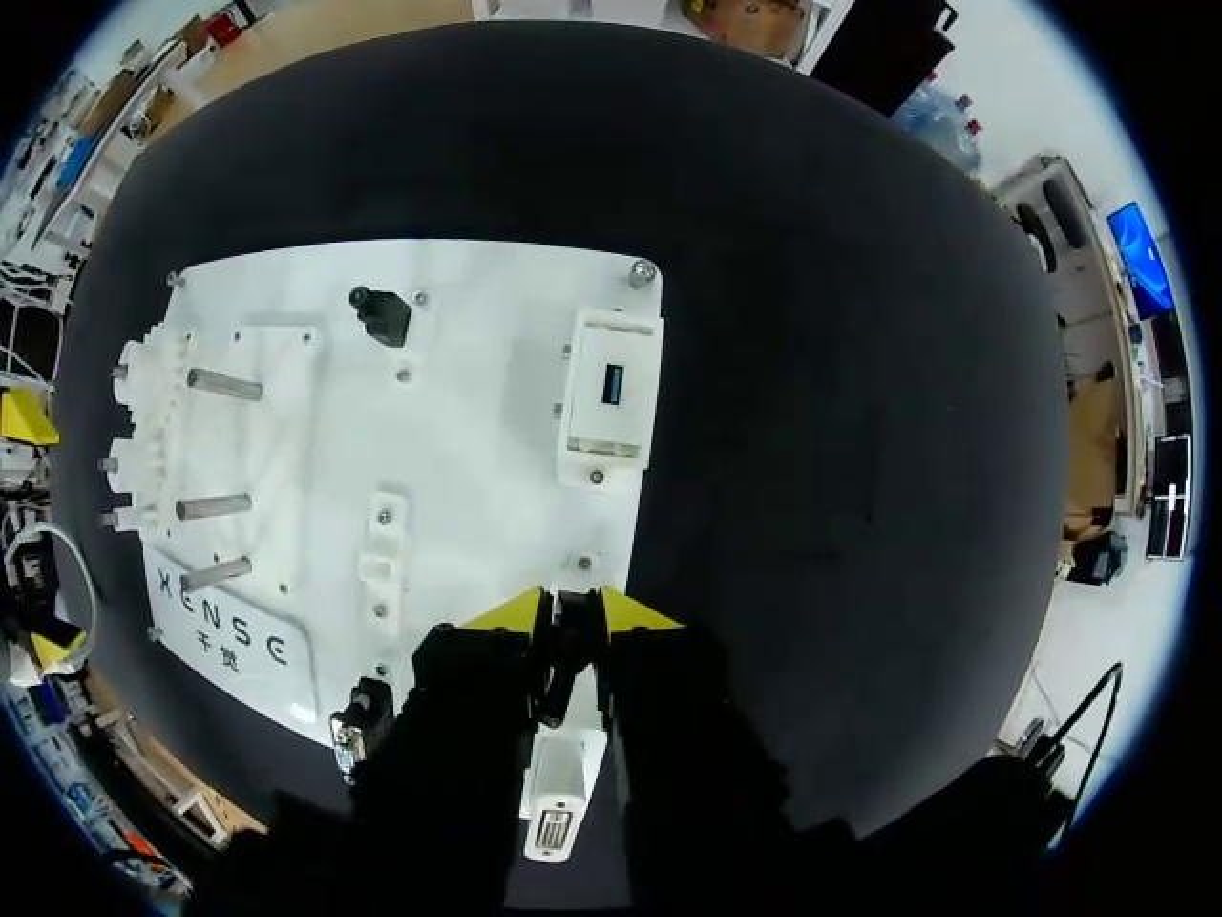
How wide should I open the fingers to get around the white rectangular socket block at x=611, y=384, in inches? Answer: 1.1 inches
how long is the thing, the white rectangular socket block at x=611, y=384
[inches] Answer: 2.3 inches
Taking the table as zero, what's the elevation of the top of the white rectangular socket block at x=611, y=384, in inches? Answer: 1.1 inches
